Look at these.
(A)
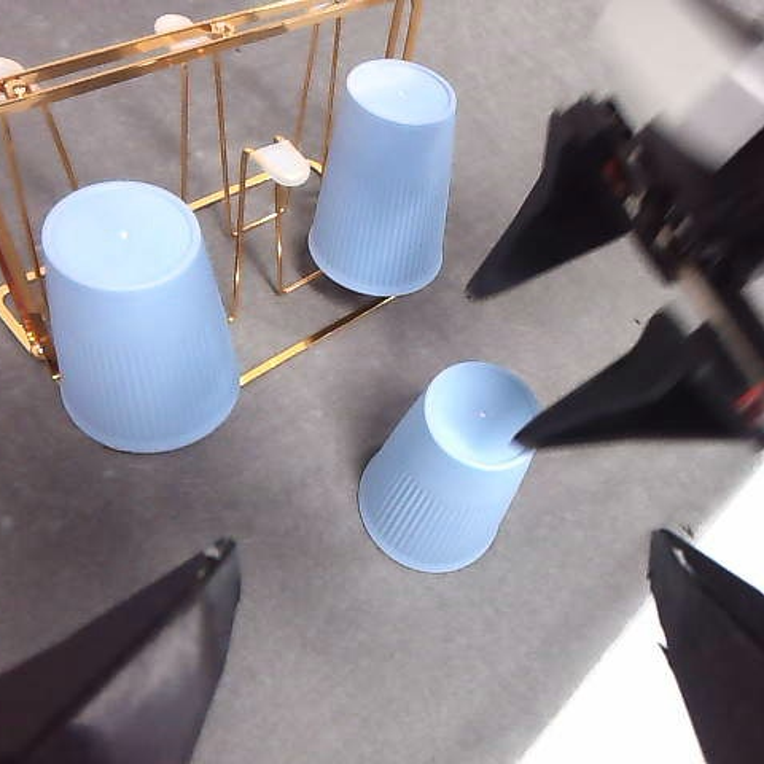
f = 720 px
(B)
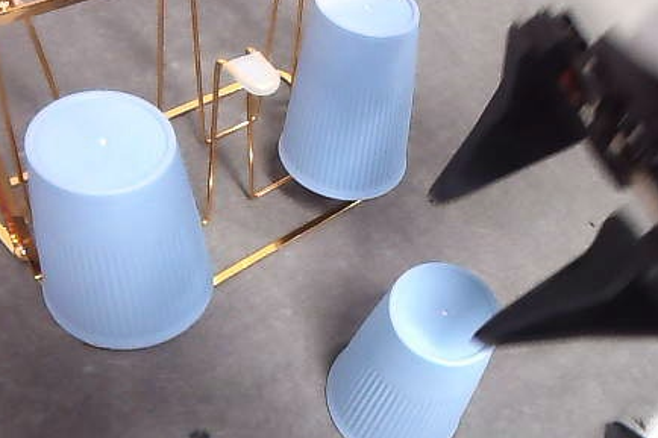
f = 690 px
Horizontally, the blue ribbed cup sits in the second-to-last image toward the left.
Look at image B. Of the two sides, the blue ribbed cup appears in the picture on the left.
